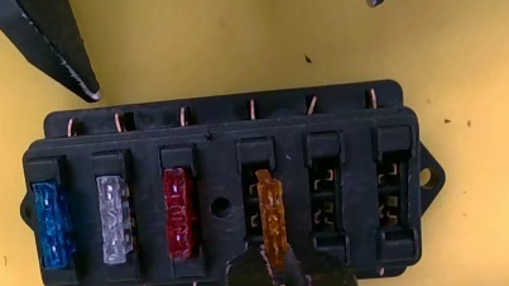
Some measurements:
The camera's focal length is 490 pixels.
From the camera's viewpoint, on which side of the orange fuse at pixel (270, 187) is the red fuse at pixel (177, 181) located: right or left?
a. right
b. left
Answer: b. left
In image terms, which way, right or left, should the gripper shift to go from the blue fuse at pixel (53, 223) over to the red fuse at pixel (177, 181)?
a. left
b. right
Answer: b. right
